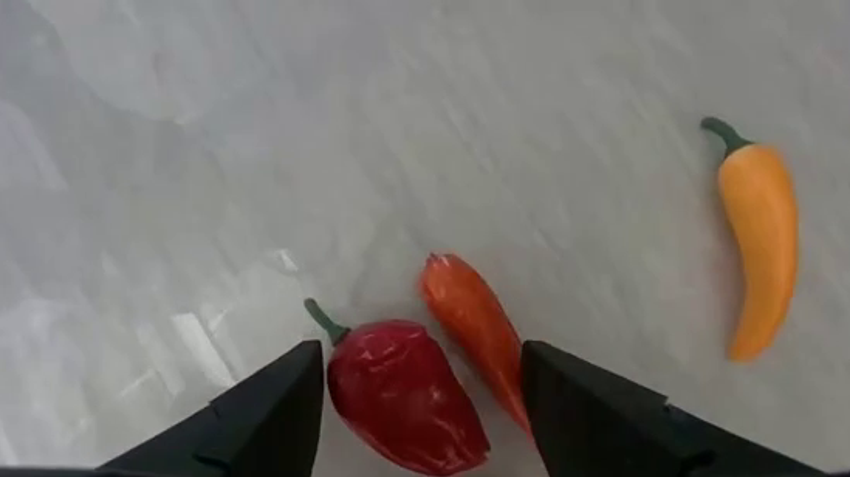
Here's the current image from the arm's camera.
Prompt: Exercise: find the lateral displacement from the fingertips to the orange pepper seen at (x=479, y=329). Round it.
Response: Measured left/right from the fingertips, the orange pepper seen at (x=479, y=329) sits 1 cm right.

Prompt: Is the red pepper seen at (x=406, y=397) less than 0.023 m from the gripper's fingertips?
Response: Yes

